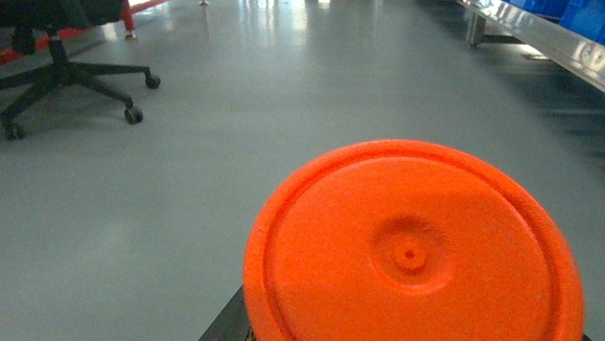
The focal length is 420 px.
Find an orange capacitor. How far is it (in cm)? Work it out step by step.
Location: (412, 283)
Edge pixels: (243, 279), (578, 279)
Span in the image = 578 - 243 = 335 px
Physical span ≈ 5.2 cm
Depth = focal length × physical span / span in the image = 420 × 5.2 / 335 = 6.5 cm
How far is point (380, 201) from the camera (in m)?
0.066
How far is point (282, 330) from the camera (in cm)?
6.2
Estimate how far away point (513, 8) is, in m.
1.690
